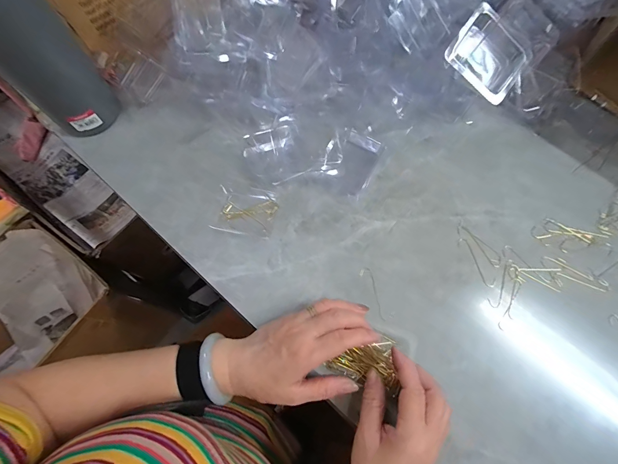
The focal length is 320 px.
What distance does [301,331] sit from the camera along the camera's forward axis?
30.1cm

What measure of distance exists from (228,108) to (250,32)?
96mm

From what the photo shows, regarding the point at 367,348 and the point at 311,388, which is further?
the point at 367,348

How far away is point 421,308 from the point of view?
36.2cm

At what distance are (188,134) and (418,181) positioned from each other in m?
0.313

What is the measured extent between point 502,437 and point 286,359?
236 mm

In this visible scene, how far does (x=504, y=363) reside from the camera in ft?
1.121

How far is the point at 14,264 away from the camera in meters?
0.777

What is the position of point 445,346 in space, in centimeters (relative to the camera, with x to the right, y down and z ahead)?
(15.0, 12.6, 34.9)

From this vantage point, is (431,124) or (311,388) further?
(431,124)

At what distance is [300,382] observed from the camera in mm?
294

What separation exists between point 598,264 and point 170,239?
0.526m

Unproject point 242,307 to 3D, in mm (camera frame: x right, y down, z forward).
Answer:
(-75, 85, 355)

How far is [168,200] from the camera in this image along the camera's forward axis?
1.318 ft

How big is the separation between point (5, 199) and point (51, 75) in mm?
440

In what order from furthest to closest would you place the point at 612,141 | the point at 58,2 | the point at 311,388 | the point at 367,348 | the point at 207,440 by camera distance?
the point at 612,141, the point at 58,2, the point at 367,348, the point at 311,388, the point at 207,440

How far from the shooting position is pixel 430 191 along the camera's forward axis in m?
0.411

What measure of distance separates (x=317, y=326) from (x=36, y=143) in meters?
0.977

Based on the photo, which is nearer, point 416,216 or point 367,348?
point 367,348

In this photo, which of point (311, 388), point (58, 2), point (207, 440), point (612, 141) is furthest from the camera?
point (612, 141)

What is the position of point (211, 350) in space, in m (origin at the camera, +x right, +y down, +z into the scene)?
(-0.097, 0.118, 0.314)

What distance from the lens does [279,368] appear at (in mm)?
290

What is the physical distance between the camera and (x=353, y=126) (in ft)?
1.407
